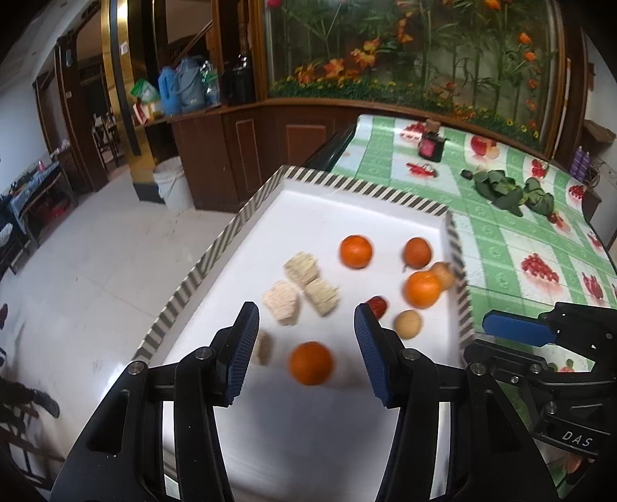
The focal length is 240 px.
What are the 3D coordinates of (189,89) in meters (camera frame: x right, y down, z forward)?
(-0.671, -0.935, 1.008)

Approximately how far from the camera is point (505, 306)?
0.19 metres

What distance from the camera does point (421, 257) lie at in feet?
0.69

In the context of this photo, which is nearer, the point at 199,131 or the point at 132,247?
the point at 199,131

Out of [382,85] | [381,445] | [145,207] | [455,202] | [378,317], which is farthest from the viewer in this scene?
[145,207]

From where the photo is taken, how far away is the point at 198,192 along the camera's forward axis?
1.53 metres

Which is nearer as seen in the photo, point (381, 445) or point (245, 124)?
point (381, 445)

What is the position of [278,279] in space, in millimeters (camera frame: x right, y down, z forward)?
(-24, 24, 213)

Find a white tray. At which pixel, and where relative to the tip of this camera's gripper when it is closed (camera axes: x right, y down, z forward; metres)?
(247, 216), offset (-0.059, -0.071, 0.106)

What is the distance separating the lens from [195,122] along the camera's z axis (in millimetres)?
1136

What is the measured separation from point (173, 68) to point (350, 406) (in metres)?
1.76

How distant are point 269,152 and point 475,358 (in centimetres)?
148.3

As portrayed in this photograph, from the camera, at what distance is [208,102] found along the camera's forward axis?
3.858 ft

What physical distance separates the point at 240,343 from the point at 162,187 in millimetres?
1836

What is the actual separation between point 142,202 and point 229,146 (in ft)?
4.11

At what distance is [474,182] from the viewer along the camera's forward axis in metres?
0.37

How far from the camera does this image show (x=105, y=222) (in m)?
1.67

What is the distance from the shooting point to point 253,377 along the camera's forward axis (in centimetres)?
15.1
